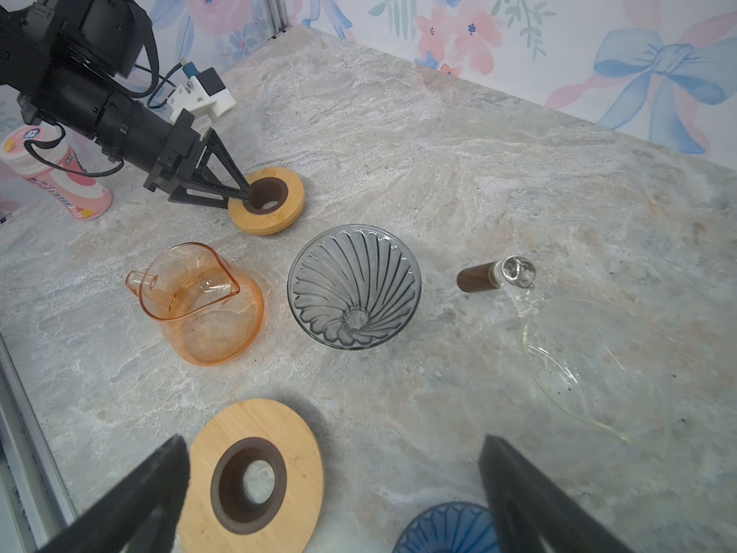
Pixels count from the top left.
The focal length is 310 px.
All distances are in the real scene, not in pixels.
How far is the point at column 15, row 445 located from the point at column 524, row 249? Roughly is fine.
Answer: Around 56 centimetres
which is deeper the point at column 210, row 353 or the point at column 357, row 520
Answer: The point at column 210, row 353
Estimate the distance between the camera and the point at column 124, row 369. Roughly is fine.
Answer: Around 31 centimetres
Check whether the distance from the camera to the point at column 15, row 445 exceeds 56 centimetres. Yes or no?
Answer: No
between the point at column 524, row 249 and the point at column 163, row 411 which is further from camera
Answer: The point at column 524, row 249
